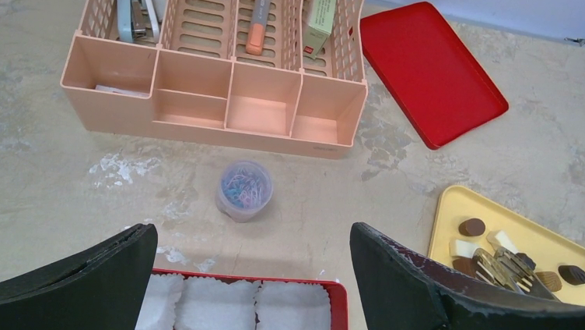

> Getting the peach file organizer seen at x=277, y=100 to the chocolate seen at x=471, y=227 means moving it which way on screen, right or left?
right
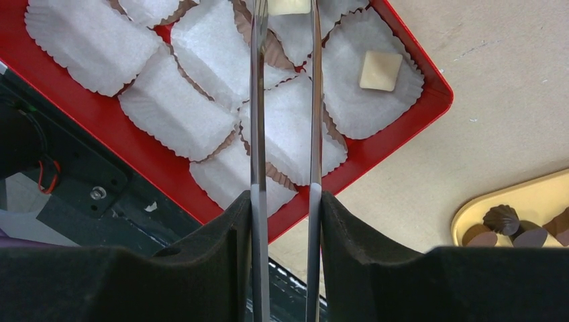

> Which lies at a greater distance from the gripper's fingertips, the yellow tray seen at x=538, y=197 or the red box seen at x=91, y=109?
yellow tray
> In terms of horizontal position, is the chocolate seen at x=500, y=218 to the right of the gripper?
yes
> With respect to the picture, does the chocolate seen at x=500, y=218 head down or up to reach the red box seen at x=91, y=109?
up
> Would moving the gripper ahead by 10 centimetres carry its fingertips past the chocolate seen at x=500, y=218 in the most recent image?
yes
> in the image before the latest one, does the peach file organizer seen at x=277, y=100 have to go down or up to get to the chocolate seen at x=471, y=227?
down
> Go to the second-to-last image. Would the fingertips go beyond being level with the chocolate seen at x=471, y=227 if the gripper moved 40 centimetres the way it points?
yes
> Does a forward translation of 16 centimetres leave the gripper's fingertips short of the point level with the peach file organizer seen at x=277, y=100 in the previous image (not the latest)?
yes
